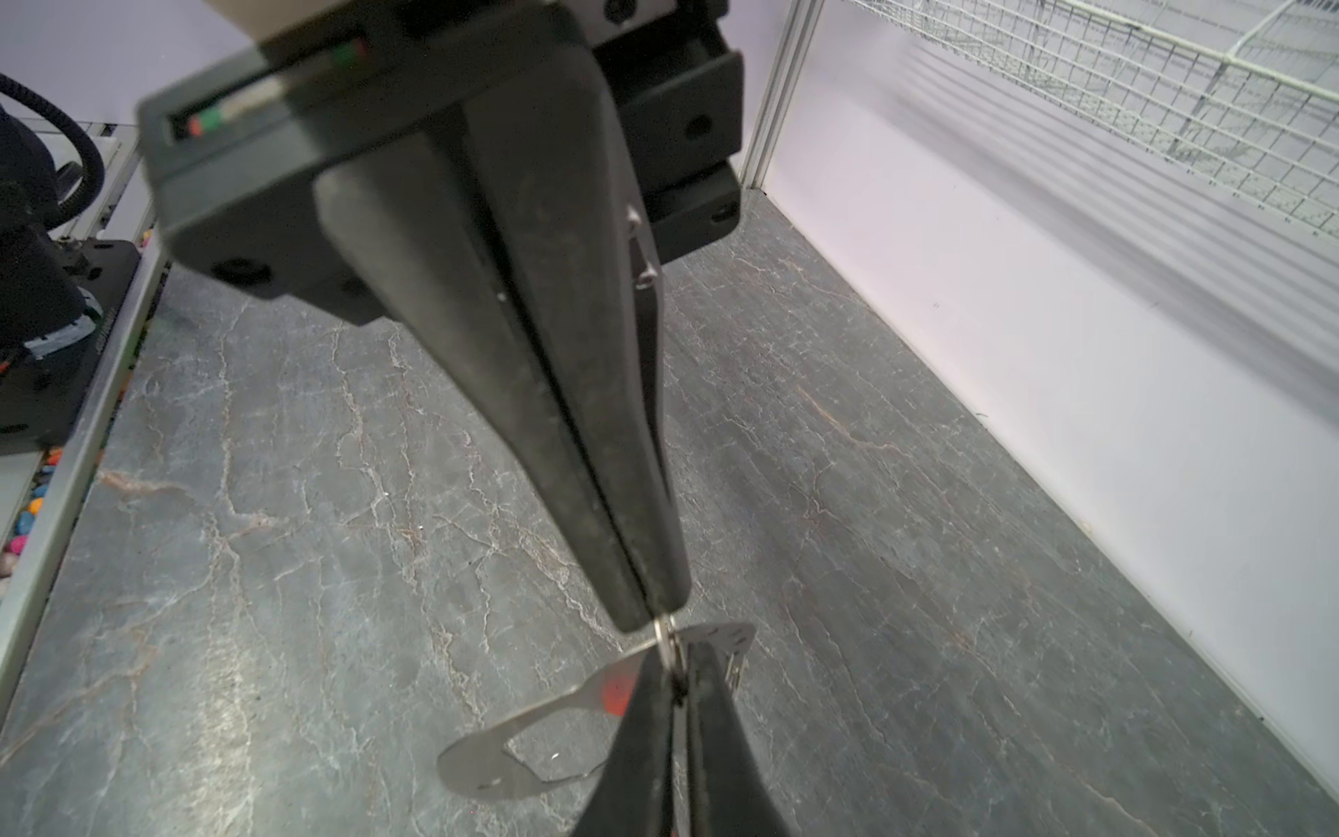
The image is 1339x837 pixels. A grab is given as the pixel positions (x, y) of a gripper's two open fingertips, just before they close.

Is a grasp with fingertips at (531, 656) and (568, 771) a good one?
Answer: Yes

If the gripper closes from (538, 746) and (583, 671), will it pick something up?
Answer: No

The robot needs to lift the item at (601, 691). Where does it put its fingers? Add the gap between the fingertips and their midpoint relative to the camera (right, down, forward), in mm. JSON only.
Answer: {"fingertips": [[533, 679], [551, 748]], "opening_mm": 33, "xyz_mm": [-71, 154, 248]}

